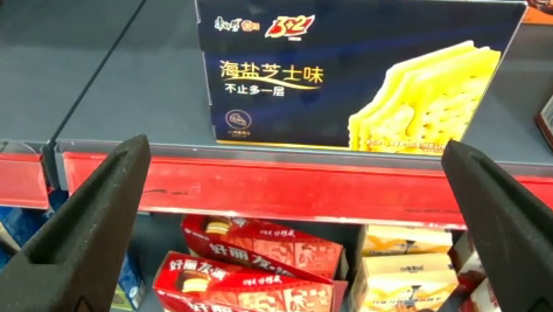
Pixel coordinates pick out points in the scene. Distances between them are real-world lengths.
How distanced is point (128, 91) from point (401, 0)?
0.673 ft

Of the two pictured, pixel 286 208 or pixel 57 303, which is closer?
pixel 57 303

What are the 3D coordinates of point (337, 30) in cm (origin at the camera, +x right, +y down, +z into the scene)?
(3.0, -6.1, 18.8)

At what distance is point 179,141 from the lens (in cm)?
25.0

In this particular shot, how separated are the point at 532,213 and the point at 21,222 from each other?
656mm

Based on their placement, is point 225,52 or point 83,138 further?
point 83,138

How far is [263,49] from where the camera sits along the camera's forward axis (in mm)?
198

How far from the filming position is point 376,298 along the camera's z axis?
0.48 meters

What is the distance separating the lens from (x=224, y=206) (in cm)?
25.7

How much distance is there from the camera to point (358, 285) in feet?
1.67

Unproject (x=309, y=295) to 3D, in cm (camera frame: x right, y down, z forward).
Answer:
(4.1, 17.4, 47.7)

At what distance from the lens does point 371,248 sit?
0.51m

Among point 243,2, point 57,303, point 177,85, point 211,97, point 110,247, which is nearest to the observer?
point 57,303

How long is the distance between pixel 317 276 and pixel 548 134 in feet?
1.05

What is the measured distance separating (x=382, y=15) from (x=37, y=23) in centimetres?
33.3

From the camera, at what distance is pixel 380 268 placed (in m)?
0.48

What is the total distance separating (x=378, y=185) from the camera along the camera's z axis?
242 mm

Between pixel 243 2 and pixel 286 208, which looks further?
pixel 286 208

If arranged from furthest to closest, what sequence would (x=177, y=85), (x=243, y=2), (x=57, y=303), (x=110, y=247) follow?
1. (x=177, y=85)
2. (x=243, y=2)
3. (x=110, y=247)
4. (x=57, y=303)

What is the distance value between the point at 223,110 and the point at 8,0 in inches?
12.89

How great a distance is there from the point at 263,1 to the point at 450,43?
9.4cm

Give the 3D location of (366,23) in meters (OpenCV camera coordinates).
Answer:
(0.044, -0.064, 0.185)

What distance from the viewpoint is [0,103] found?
0.28m
